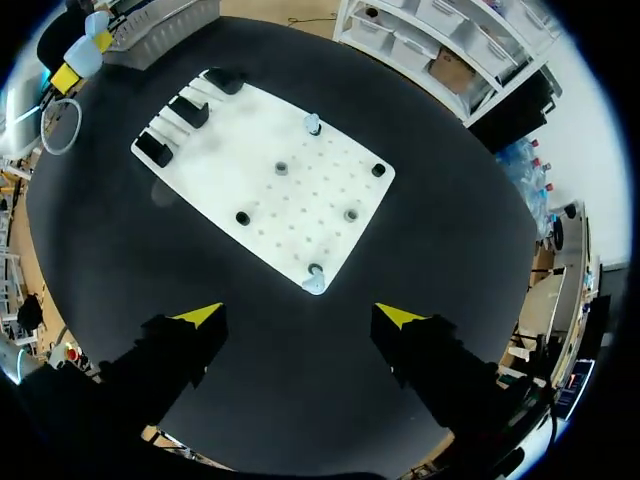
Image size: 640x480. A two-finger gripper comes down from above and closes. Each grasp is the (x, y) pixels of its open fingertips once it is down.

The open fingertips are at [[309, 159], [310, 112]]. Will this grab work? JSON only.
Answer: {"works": true}

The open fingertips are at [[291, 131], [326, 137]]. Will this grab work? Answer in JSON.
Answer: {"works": true}

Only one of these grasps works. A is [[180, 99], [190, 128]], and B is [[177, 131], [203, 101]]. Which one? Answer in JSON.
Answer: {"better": "B", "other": "finger_hits_object"}

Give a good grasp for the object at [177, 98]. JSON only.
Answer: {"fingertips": [[175, 133], [207, 101]]}

